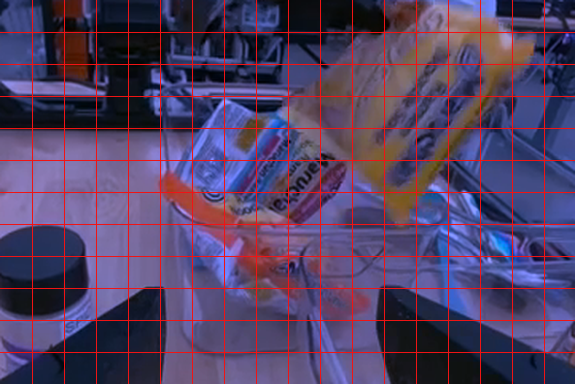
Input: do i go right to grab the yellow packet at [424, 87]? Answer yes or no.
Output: yes
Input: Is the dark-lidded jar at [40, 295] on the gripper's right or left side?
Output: left
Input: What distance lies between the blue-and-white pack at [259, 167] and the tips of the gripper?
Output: ~300 mm
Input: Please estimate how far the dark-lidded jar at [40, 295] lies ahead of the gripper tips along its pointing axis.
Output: ~109 mm
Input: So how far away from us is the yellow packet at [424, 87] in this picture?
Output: ~288 mm
